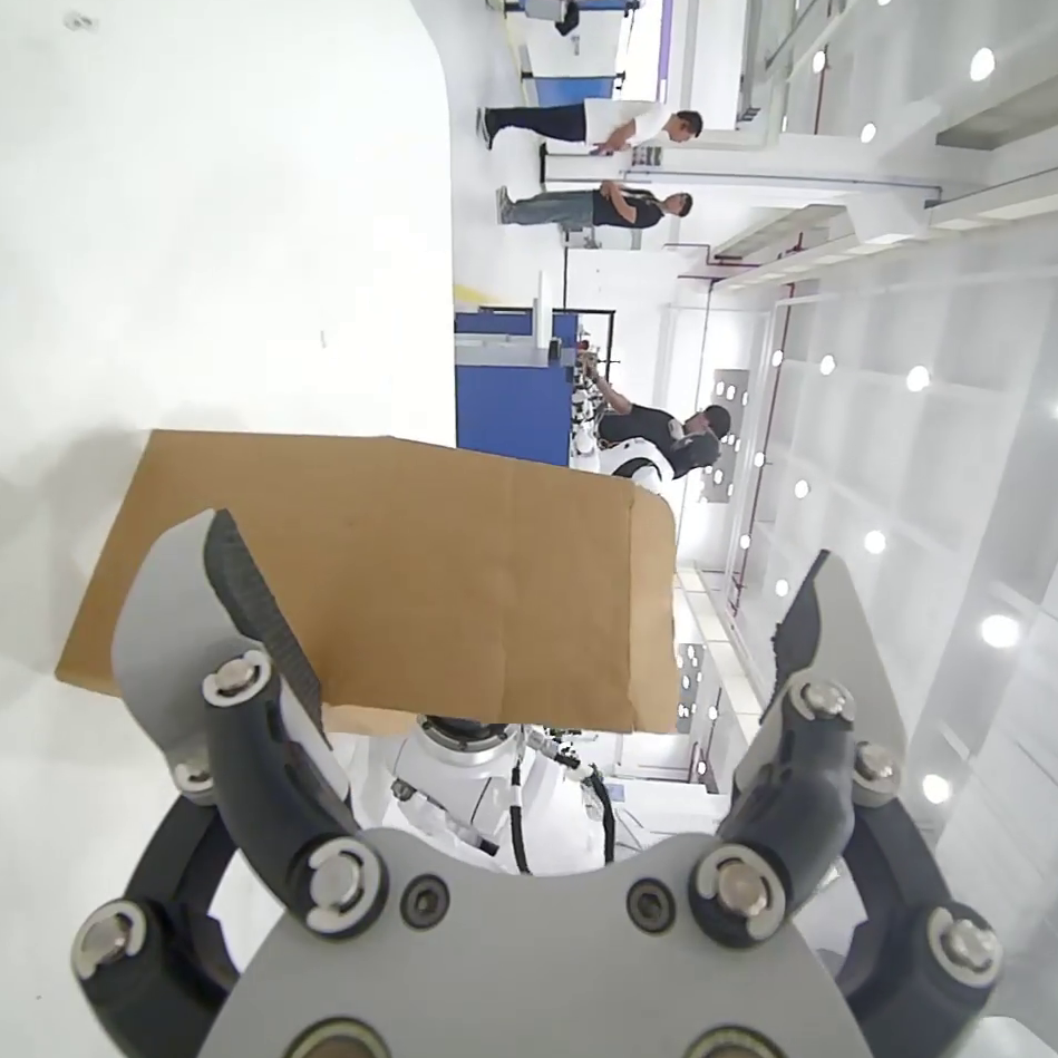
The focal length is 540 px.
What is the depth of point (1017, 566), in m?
4.242
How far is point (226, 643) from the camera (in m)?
0.082
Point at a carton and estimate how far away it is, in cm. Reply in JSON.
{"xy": [396, 565], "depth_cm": 14.6}
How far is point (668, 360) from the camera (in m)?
6.739
